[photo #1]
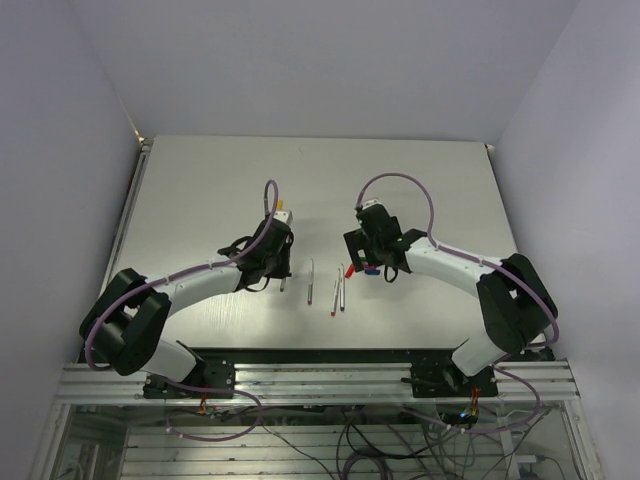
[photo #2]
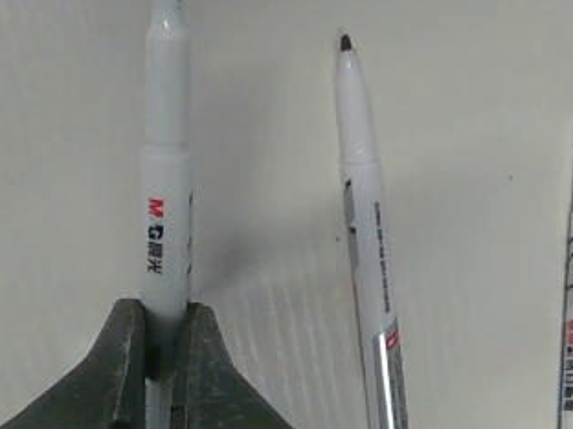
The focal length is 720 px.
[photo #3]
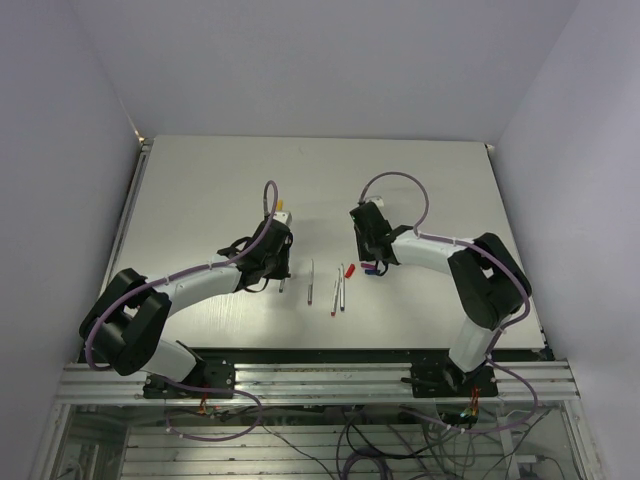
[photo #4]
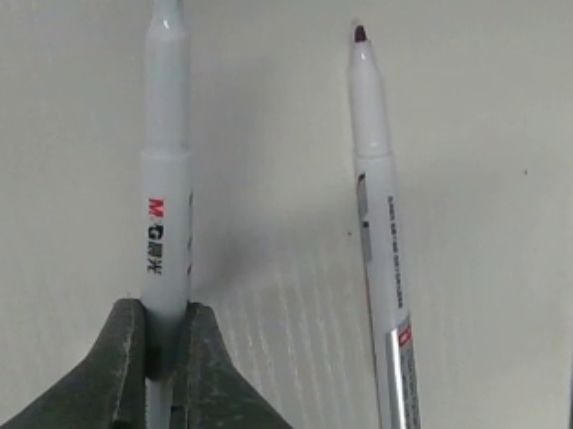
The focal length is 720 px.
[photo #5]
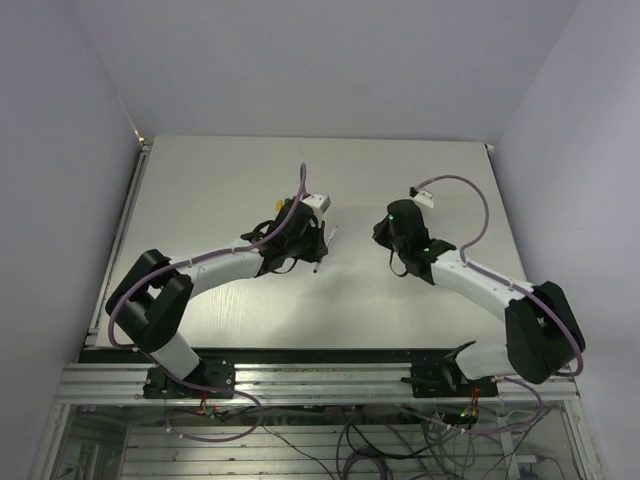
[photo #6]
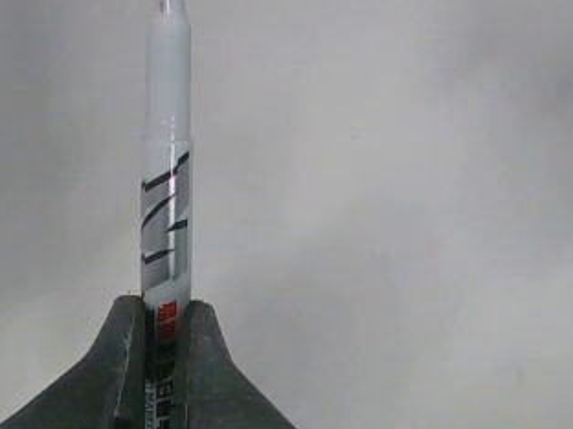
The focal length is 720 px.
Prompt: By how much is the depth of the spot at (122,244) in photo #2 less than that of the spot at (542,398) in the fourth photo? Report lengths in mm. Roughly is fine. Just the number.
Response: 48

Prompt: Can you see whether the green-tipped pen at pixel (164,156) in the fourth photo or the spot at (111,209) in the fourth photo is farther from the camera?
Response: spot at (111,209) in the fourth photo

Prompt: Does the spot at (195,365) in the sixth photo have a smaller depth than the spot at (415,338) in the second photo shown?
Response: Yes

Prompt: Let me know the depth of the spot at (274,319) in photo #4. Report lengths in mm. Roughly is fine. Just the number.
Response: 195

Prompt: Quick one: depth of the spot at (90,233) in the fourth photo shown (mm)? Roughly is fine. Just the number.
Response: 175

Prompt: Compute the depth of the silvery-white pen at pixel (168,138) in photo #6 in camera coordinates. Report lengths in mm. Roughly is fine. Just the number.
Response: 130

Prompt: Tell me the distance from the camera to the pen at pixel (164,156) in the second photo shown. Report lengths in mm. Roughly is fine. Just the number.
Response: 125

